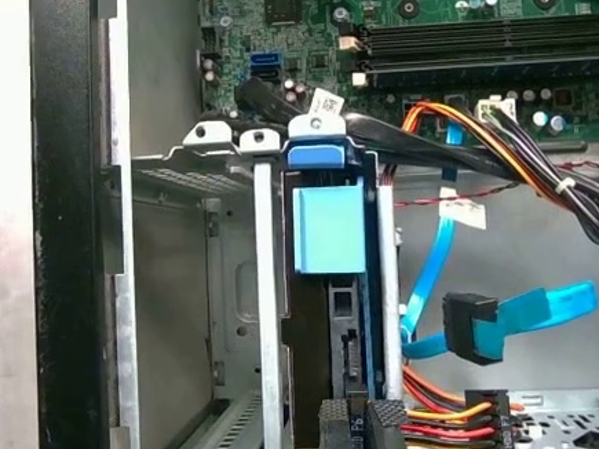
How far away does the motherboard @ [438, 3] sit from the point where this was shot? No need to be exact. -> around 30 centimetres
What's the camera's distance to the disk @ [331, 278]? No need to be exact. -> around 17 centimetres
What's the depth of the spot at [55, 156] in this frame? No need to be exact. -> around 16 centimetres
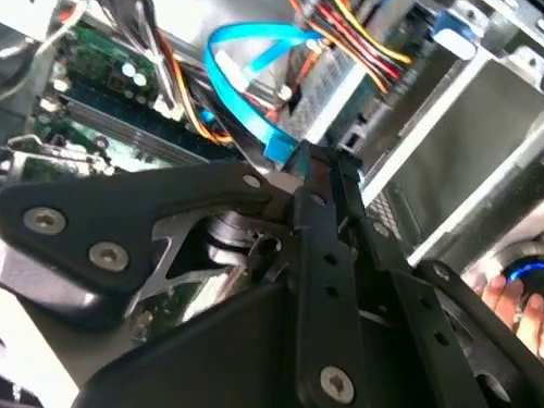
How far away does the spot at [14, 243] sit from the point where this was shot? No need to be exact. -> around 7 centimetres
What's the camera's distance to the spot at [446, 195]? No need to be exact. -> around 26 centimetres
What's the depth of the spot at [131, 178] in this frame? No need to be exact. -> around 9 centimetres
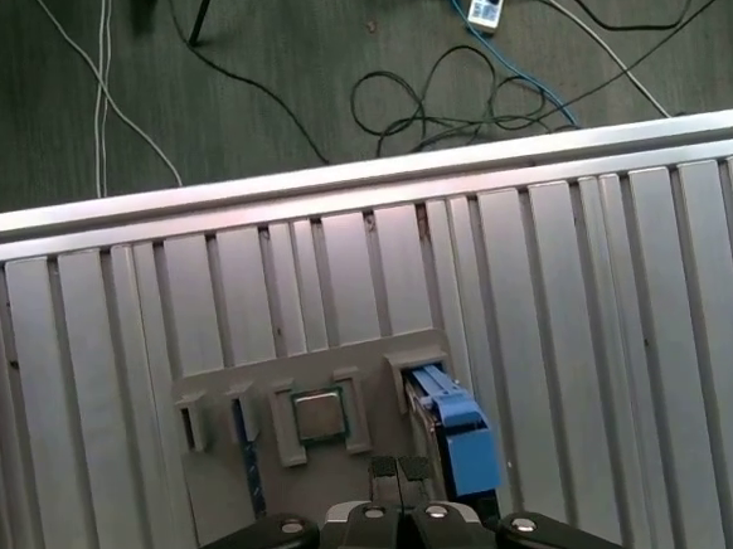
How far away does the blue block @ [461, 440] sit from the point where this was shot? No need to be exact. -> around 22 centimetres
What's the camera's distance to the floor @ [469, 91]? No need to be exact. -> around 125 centimetres
What's the depth of the processor chip @ [321, 416] in this frame? No need to be exact. -> around 35 centimetres
